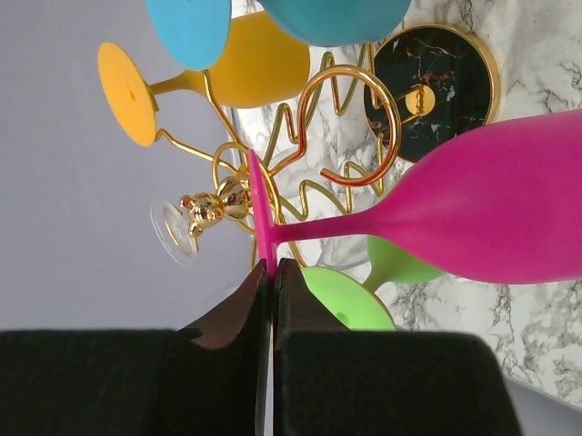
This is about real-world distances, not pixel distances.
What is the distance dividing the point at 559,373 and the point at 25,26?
81.7 centimetres

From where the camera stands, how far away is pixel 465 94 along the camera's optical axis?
37.4 centimetres

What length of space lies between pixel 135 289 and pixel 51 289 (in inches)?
5.41

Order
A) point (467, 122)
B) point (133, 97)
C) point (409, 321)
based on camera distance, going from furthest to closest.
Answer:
point (409, 321)
point (467, 122)
point (133, 97)

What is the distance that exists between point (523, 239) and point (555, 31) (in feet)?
0.963

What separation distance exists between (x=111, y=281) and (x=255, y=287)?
0.592m

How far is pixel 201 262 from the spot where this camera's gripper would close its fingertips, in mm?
630

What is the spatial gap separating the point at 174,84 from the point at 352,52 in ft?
0.881

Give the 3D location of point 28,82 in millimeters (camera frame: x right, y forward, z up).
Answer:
(-349, 464, 185)

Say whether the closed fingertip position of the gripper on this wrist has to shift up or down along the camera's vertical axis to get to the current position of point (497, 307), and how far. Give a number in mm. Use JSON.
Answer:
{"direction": "down", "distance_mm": 96}

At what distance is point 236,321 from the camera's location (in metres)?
0.083

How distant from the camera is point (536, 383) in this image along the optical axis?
1.598ft

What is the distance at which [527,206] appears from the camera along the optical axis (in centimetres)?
13.8

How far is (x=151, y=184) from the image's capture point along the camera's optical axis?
0.625m

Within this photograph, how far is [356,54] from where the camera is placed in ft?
1.504

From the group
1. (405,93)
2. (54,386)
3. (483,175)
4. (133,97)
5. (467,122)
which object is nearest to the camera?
(54,386)

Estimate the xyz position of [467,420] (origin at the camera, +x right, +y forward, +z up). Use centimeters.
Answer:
(1.4, 2.9, -1.6)

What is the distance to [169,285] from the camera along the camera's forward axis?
702 mm

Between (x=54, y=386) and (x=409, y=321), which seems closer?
(x=54, y=386)

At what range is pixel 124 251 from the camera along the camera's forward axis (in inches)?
24.20

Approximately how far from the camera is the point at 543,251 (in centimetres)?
14.1

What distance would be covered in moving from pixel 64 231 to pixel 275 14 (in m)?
0.484

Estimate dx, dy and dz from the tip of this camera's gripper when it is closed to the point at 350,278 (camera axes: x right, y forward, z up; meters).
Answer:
(0.036, 0.032, -0.010)

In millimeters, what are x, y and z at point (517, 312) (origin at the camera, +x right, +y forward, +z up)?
(291, 460, -116)

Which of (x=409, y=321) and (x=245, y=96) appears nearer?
(x=245, y=96)

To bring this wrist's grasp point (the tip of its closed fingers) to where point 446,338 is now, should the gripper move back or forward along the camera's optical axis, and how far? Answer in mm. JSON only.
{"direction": "back", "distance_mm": 116}

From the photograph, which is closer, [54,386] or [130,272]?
[54,386]
